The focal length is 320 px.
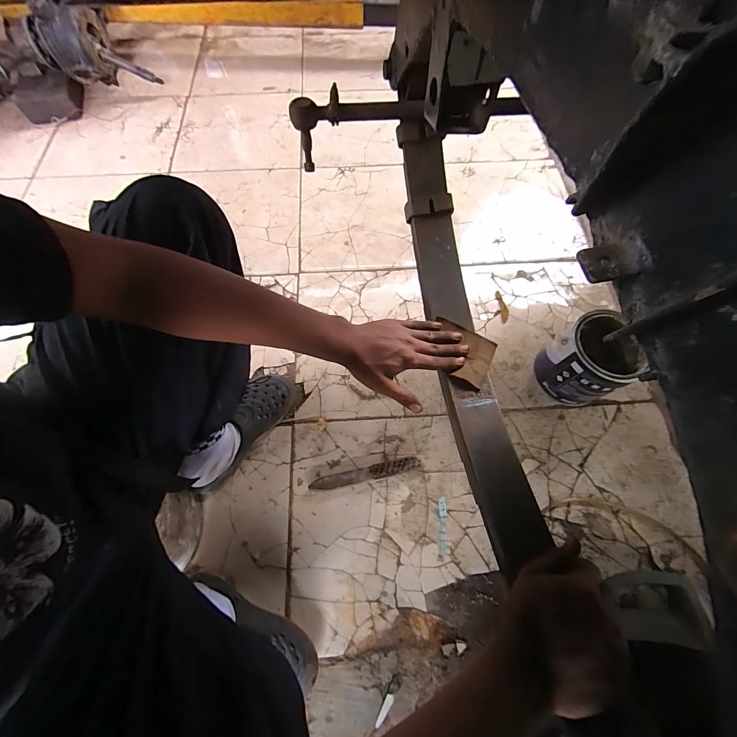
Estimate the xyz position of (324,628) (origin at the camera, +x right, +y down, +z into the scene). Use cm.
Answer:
(-7.4, 44.1, 54.2)

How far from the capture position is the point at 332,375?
73.1 centimetres

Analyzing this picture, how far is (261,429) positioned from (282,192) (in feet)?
2.28

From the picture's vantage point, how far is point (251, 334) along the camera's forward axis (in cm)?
37.3

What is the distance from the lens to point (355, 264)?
852 millimetres

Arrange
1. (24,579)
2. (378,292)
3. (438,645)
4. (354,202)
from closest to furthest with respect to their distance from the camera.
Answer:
(24,579) < (438,645) < (378,292) < (354,202)

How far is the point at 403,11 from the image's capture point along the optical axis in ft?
1.26

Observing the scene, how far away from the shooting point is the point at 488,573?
585mm

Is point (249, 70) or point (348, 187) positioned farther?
point (249, 70)

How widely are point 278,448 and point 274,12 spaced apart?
1.35 m

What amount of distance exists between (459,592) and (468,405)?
375mm

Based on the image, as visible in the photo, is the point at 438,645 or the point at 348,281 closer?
the point at 438,645

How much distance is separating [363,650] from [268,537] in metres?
0.25

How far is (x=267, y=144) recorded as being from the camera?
1000mm

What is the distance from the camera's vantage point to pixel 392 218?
892 millimetres

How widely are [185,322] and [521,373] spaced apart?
66.5 cm

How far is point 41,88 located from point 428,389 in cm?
138.7

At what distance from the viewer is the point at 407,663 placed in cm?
53.4

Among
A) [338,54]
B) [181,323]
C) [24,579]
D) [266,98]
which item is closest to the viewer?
[24,579]

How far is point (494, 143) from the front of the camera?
1.01 meters

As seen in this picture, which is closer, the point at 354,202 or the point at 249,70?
the point at 354,202

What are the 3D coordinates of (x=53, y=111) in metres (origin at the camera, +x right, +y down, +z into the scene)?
(-0.916, -0.748, 0.931)

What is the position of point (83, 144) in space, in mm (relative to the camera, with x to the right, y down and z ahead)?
(-846, -666, 950)
